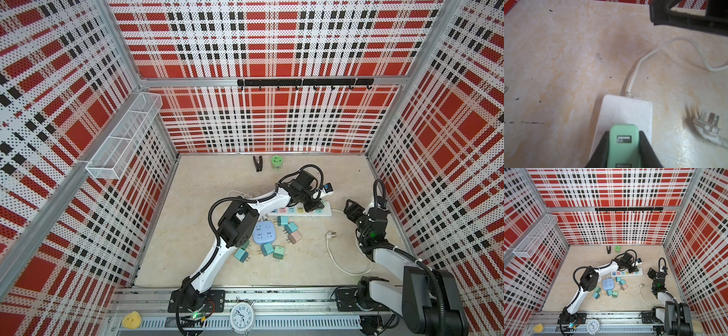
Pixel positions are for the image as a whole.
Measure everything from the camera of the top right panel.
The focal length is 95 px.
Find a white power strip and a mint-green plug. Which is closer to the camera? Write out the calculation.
White power strip: at (627, 109), depth ≈ 12.7 cm
Mint-green plug: at (623, 141), depth ≈ 7.7 cm
Compare the depths: 7.7 < 12.7
Closer to the camera: mint-green plug
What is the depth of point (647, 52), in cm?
21.9
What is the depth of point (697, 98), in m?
0.177
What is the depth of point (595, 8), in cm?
28.3
